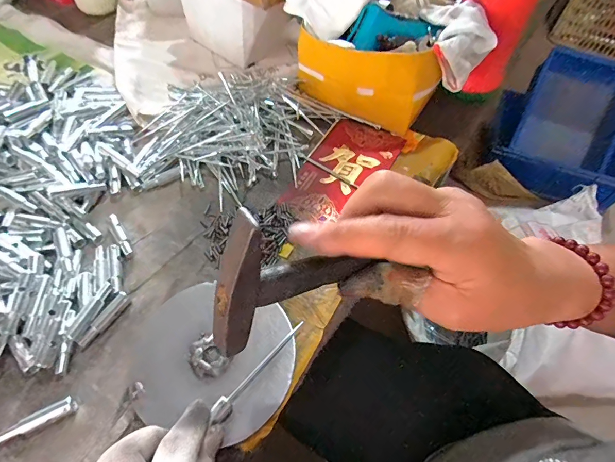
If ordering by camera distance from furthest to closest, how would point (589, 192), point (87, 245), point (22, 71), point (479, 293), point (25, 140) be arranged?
point (589, 192), point (22, 71), point (25, 140), point (87, 245), point (479, 293)

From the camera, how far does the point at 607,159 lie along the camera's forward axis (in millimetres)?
1017

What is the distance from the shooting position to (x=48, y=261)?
1.111 ft

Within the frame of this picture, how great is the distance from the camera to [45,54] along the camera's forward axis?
1.676 ft

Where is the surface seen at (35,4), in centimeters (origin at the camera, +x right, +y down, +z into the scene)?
(-43.4, -36.2, 57.7)

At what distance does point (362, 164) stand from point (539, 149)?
92.1 cm

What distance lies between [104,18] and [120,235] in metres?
0.406

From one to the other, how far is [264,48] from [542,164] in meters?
0.951

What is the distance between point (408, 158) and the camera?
424 mm

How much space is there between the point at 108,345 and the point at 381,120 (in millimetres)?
369

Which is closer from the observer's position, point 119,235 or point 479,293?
point 479,293

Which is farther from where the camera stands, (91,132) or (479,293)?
(91,132)

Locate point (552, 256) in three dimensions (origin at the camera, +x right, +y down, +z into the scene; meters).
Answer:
(0.156, 0.016, 0.230)

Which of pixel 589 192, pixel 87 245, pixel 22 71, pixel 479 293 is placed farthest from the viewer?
pixel 589 192

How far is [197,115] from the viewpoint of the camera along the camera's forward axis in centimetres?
42.4

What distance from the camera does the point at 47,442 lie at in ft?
0.860

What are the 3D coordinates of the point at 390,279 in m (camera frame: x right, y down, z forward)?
(0.046, 0.027, 0.201)

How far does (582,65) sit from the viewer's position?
3.378ft

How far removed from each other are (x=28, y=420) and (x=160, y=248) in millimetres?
162

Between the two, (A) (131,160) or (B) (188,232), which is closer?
(B) (188,232)

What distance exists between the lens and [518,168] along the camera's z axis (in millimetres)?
1141

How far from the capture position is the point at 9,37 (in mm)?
525

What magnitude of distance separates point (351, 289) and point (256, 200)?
0.206 meters
